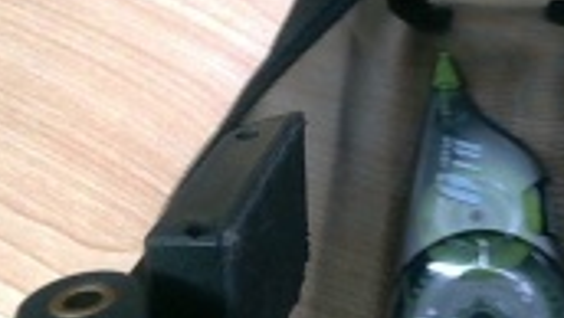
depth diff point (165, 168) - point (378, 290): 33 mm
nearer to lens (point (437, 237) / point (372, 44)): point (437, 237)
point (460, 60) observed depth: 207 mm
lens-to-point (477, 31) distance: 209 mm
depth of point (480, 70): 204 mm
dist point (480, 70) to point (372, 44): 35 mm
